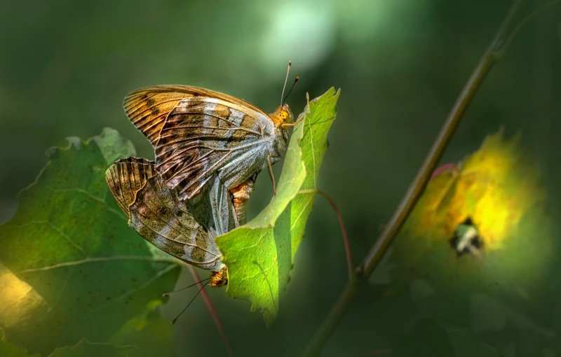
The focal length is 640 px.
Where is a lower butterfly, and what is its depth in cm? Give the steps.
Position in the image: (165, 216)
Endpoints: (112, 164), (227, 278)
Size in the image = √((227 − 112)² + (278 − 164)²) = 162 px
Actual size ≈ 3.9 cm
Distance = focal length × actual size / size in the image = 640 × 3.9 / 162 = 15.4 cm
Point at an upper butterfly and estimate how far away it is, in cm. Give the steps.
Position in the image: (207, 136)
Endpoints: (125, 110), (282, 154)
Size in the image = √((282 − 125)² + (154 − 110)²) = 163 px
Actual size ≈ 4.3 cm
Distance = focal length × actual size / size in the image = 640 × 4.3 / 163 = 16.9 cm
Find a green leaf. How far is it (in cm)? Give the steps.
Position in the image: (279, 218)
Endpoints: (247, 300), (332, 88)
Size in the image = √((332 − 247)² + (300 − 88)²) = 228 px
Actual size ≈ 4.9 cm
Distance = focal length × actual size / size in the image = 640 × 4.9 / 228 = 13.8 cm
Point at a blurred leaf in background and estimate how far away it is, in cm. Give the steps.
Position in the image: (489, 220)
Endpoints: (437, 291), (531, 161)
Size in the image = √((531 − 437)² + (291 − 161)²) = 160 px
Actual size ≈ 4.6 cm
Distance = focal length × actual size / size in the image = 640 × 4.6 / 160 = 18.4 cm
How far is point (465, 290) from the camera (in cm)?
18.1
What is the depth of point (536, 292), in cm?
18.1
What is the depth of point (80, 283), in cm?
17.4
